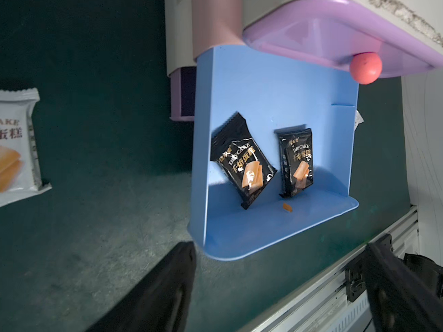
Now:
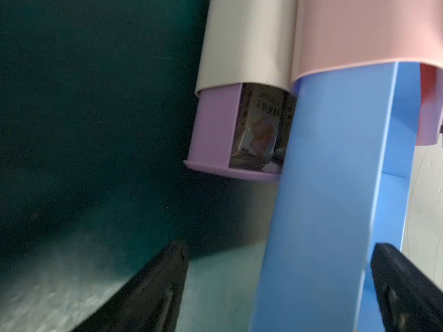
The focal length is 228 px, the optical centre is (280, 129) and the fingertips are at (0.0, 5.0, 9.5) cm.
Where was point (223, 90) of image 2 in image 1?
[175, 73]
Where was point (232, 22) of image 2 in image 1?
[172, 30]
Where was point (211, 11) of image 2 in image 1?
[167, 22]
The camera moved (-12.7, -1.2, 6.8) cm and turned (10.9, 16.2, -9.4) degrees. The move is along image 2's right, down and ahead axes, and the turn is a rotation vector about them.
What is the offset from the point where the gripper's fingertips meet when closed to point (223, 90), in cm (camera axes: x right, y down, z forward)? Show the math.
Same point in image 1: (175, 73)
Lens distortion: small
With the camera's turn undone = (175, 73) rotated by (-10.9, -16.2, 9.4) degrees = (99, 87)
Disparity in x = 99 − 223 = -124 px
Pixels from centre = 99 − 280 = -181 px
Depth = (focal length × move right − pixels from centre × move ahead) ÷ disparity = (228 × (-12.7) − (-181) × 6.8) ÷ (-124) = (-2895.6 − (-1230.8)) ÷ (-124) = -1664.8 ÷ (-124) = 13.4 cm
Right of the camera = (x − centre x) × depth ÷ focal length = (223 − 280) × 13.4 ÷ 228 = -3.4 cm
Down from the camera = (y − centre y) × depth ÷ focal length = (90 − 129) × 13.4 ÷ 228 = -2.3 cm
From the fingertips = (right, down, depth) − fingertips = (-3.4, -2.3, 13.4) − (0.0, 5.0, 9.5) = (-3.4, -7.3, 3.9) cm
Would the fingertips close on that exact spot? no
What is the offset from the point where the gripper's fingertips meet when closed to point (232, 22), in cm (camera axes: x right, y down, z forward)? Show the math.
Same point in image 1: (172, 30)
Lens distortion: small
With the camera's turn undone = (172, 30) rotated by (-10.9, -16.2, 9.4) degrees = (109, 42)
Disparity in x = 109 − 232 = -123 px
Pixels from centre = 109 − 280 = -171 px
Depth = (focal length × move right − pixels from centre × move ahead) ÷ disparity = (228 × (-12.7) − (-171) × 6.8) ÷ (-123) = (-2895.6 − (-1162.8)) ÷ (-123) = -1732.8 ÷ (-123) = 14.1 cm
Right of the camera ≈ -3.0 cm
Down from the camera ≈ -6.2 cm
From the fingertips = (right, down, depth) − fingertips = (-3.0, -6.2, 14.1) − (0.0, 5.0, 9.5) = (-3.0, -11.2, 4.6) cm
Would the fingertips close on that exact spot? no
